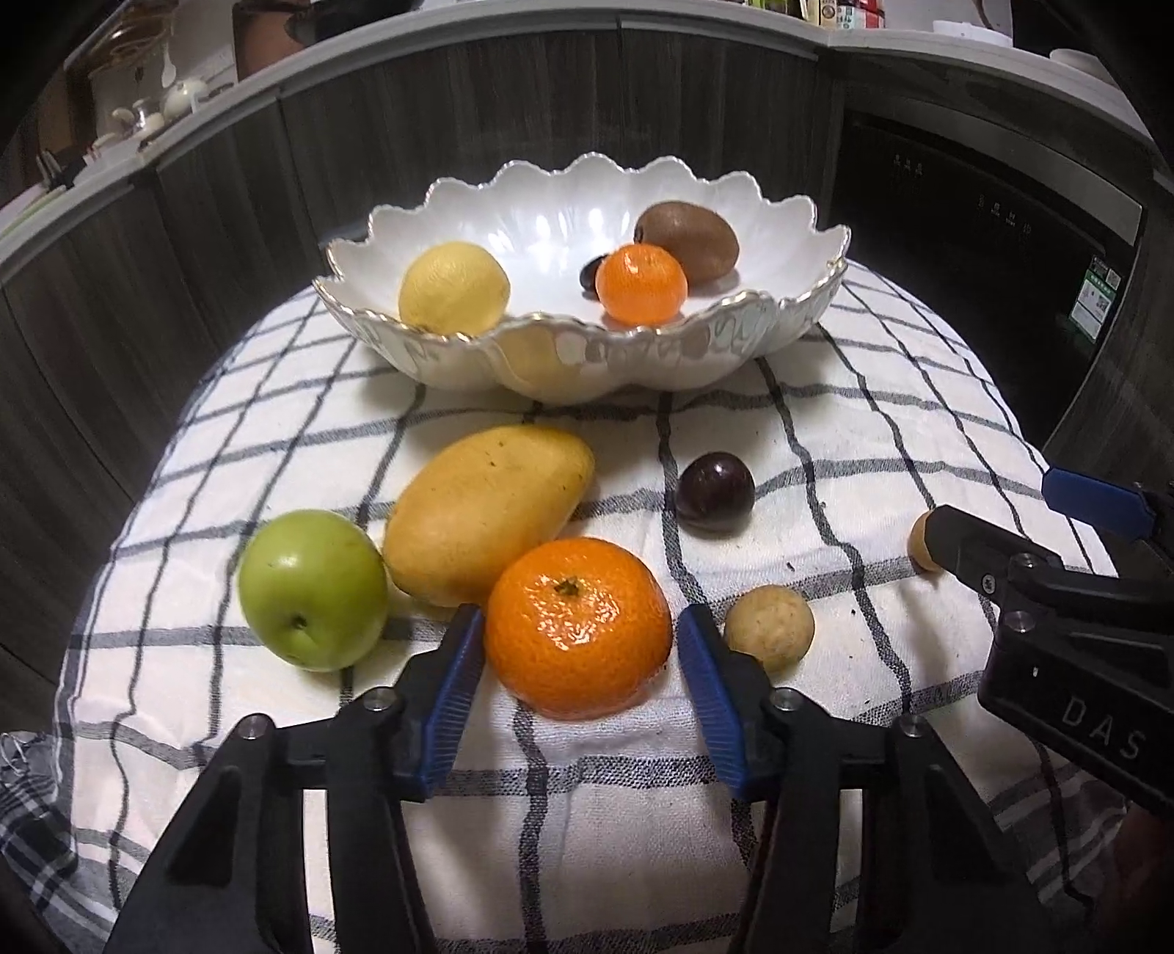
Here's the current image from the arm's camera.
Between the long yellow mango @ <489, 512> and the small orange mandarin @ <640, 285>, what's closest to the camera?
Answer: I'd say the long yellow mango.
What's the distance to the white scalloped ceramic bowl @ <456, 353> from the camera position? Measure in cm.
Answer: Maybe 14.2 cm.
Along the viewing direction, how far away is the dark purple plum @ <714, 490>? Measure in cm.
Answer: Depth: 14.3 cm.
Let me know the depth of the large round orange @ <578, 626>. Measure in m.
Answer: It's roughly 0.098 m from the lens.
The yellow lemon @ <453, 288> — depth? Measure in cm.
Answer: That's 18.2 cm.
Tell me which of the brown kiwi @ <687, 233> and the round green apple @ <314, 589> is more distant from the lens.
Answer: The brown kiwi, it's more distant.
